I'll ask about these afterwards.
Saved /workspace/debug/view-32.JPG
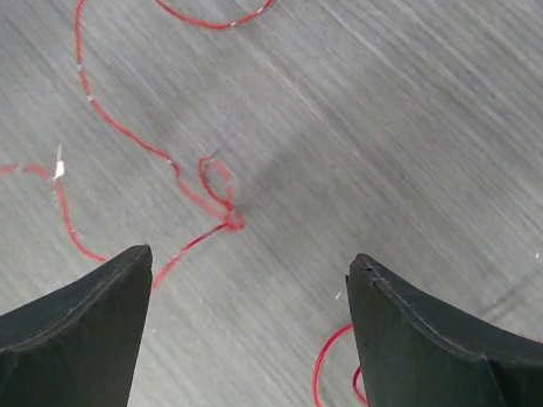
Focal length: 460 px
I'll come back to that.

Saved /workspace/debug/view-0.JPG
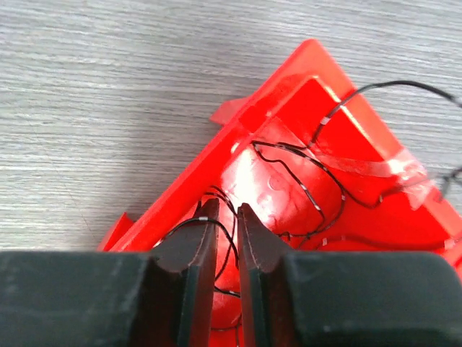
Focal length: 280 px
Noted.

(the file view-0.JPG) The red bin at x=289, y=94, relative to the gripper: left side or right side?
right

